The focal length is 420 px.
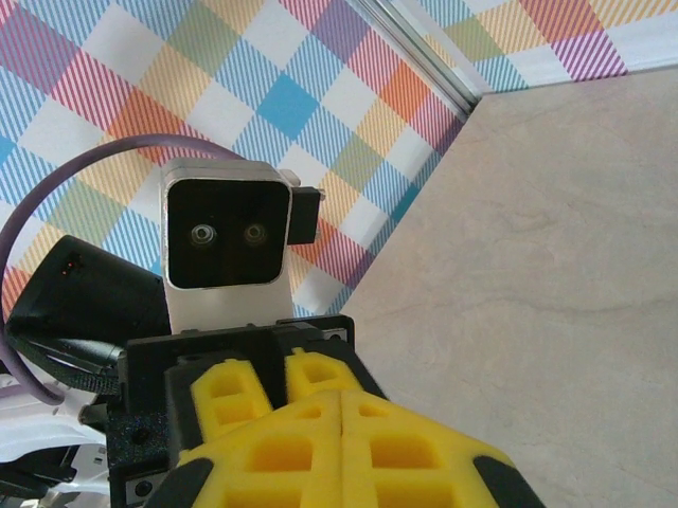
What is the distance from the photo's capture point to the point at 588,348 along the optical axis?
1.392ft

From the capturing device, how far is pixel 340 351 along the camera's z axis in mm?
147

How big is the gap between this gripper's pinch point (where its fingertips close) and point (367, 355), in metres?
0.619

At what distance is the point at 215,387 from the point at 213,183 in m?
0.063

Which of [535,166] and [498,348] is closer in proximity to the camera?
[498,348]

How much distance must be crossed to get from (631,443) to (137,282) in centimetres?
41.5

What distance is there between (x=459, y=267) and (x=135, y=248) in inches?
21.51

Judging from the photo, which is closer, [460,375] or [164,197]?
[164,197]

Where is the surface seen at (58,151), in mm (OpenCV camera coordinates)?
(-433, -163, 648)

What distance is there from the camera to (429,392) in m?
0.554

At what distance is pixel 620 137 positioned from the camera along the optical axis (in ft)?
1.728

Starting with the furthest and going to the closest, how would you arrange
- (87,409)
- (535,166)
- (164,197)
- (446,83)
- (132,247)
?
(446,83) → (132,247) → (535,166) → (87,409) → (164,197)

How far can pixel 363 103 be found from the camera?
81.4 centimetres

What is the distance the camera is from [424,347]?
1.981 feet

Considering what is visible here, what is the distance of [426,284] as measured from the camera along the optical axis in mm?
671

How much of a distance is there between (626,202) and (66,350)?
1.810ft

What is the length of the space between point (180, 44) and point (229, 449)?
2.473ft

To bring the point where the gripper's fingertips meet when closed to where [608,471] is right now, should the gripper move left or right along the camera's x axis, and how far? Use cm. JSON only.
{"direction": "right", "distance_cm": 23.8}

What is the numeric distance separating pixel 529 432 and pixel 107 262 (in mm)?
424

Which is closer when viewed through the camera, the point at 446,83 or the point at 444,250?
the point at 444,250

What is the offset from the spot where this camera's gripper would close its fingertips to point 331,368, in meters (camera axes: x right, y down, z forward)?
(-0.002, 0.002, 0.042)

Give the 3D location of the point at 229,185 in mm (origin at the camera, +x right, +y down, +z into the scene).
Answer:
(-34, -23, 136)

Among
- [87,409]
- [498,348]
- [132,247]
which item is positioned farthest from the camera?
[132,247]

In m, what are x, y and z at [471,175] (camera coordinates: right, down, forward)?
(0.241, -0.141, 0.727)

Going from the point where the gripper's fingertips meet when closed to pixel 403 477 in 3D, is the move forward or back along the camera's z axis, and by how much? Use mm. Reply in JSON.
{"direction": "back", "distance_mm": 34}

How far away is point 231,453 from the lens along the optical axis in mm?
65

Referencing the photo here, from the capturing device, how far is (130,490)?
5.61 inches
